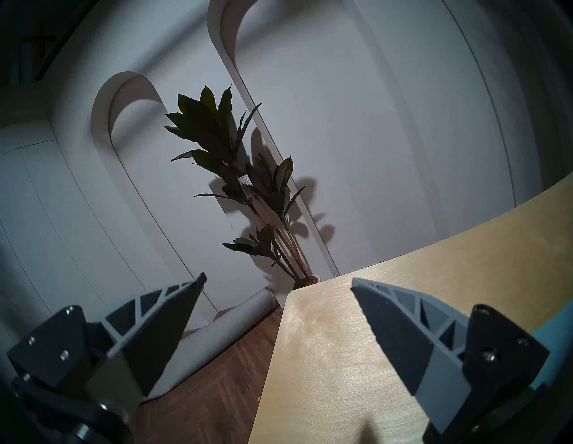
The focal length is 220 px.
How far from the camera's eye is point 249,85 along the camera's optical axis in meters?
1.369

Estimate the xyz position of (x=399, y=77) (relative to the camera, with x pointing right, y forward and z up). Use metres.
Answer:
(0.636, 1.042, 0.770)

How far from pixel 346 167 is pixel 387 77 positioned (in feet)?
1.954

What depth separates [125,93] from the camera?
1.540 metres

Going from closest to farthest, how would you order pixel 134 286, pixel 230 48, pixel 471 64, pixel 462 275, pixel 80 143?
1. pixel 462 275
2. pixel 471 64
3. pixel 230 48
4. pixel 80 143
5. pixel 134 286

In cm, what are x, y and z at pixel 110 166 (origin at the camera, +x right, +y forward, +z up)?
(-144.6, 166.2, 45.8)

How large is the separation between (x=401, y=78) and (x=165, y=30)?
146.7cm

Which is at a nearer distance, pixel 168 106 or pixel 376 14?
pixel 376 14

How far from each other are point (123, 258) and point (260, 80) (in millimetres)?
1953

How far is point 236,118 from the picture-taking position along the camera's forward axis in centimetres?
127.2

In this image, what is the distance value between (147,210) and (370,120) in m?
1.933

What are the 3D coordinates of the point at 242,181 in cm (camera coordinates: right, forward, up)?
(-21.9, 121.9, 22.2)

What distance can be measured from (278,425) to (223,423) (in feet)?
3.868

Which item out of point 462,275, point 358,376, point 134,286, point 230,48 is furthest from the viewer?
point 134,286

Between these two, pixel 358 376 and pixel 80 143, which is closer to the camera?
pixel 358 376

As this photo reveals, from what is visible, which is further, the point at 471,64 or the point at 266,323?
the point at 266,323

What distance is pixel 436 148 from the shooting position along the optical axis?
113.1 centimetres

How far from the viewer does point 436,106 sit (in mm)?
1049

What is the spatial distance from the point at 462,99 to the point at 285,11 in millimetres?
1180

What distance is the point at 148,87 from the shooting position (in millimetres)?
1485

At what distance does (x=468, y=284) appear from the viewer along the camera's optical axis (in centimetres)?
27.1

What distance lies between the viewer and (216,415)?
3.457 feet

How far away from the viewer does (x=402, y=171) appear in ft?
4.455
